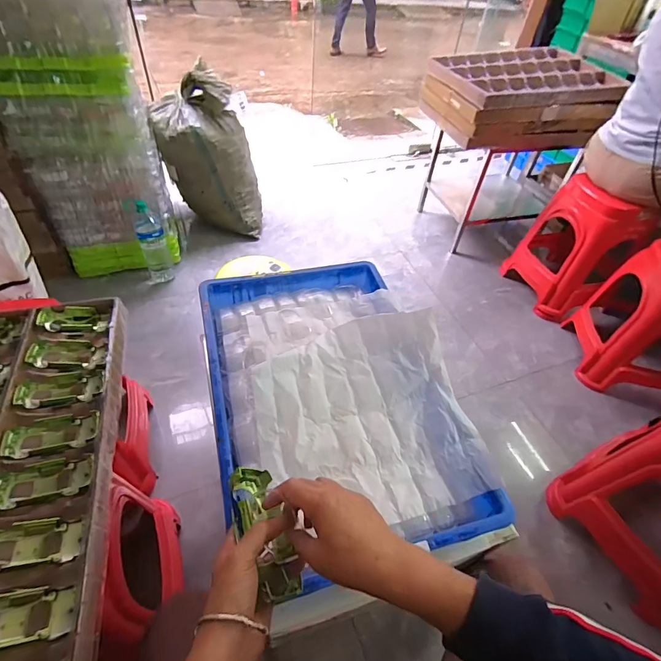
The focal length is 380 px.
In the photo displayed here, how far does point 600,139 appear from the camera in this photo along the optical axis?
135.3cm

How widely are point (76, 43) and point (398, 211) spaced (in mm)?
1490

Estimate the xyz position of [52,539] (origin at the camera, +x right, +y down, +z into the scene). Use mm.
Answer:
(-373, 280, 515)

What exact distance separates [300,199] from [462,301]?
103.1cm

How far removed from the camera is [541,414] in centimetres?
126.8

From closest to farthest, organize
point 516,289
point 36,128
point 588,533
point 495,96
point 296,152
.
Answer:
point 588,533, point 36,128, point 495,96, point 516,289, point 296,152

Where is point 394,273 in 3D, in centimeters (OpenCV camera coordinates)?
(28.6, -25.6, 171.2)

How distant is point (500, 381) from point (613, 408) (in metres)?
0.388

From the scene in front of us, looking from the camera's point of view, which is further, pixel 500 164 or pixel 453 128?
pixel 500 164

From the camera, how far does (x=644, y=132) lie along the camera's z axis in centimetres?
120.3

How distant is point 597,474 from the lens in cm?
96.0

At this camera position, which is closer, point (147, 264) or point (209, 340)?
point (209, 340)

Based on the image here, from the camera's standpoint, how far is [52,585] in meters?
0.477

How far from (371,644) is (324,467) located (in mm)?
554

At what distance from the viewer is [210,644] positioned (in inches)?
11.99

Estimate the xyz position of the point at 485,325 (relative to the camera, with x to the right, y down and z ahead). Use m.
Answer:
(0.619, -0.021, 1.532)

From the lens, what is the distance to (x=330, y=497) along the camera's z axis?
1.158 feet

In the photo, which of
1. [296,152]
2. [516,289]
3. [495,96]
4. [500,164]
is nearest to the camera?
[495,96]

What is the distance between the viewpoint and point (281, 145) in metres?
2.498

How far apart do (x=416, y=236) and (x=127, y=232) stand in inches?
51.69

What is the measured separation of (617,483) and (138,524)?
1172 millimetres

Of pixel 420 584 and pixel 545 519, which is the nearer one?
pixel 420 584

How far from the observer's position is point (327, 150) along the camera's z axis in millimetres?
2527
